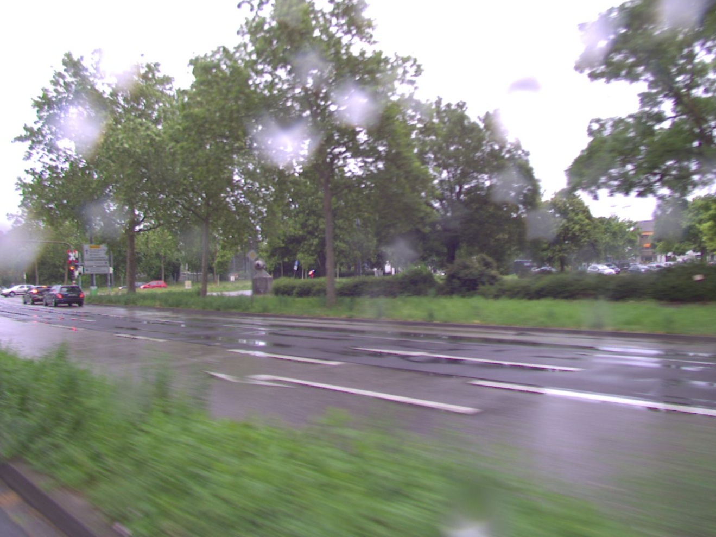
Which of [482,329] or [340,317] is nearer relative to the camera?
[482,329]

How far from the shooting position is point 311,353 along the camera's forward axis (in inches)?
434

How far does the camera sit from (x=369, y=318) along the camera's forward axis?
62.4 ft

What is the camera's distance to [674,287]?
2077cm

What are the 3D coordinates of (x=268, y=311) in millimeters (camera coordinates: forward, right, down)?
(24183, -3920, 1864)

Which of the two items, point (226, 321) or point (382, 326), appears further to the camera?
point (226, 321)

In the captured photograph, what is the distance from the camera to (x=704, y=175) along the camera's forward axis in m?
27.9

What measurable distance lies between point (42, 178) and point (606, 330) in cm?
3818

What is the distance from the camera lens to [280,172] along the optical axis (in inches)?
1044

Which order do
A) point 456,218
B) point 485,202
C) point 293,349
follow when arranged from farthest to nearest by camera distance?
point 485,202, point 456,218, point 293,349

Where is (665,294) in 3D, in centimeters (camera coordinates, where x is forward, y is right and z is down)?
(2092, 1223, 101)

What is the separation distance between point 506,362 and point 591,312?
7.55 m

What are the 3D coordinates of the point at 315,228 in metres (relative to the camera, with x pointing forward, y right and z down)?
(51.37, -3.97, -3.63)

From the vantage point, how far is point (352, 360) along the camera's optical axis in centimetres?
962

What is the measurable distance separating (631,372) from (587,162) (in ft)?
51.8

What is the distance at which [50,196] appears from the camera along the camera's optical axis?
3745 centimetres

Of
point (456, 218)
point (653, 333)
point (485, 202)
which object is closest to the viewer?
point (653, 333)

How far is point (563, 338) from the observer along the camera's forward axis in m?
14.1

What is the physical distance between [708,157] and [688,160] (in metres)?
1.57

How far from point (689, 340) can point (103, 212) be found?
42.7 m

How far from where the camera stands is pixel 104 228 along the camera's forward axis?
38.9 meters

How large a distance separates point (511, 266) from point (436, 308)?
44.8 feet

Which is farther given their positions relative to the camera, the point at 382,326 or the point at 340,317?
the point at 340,317
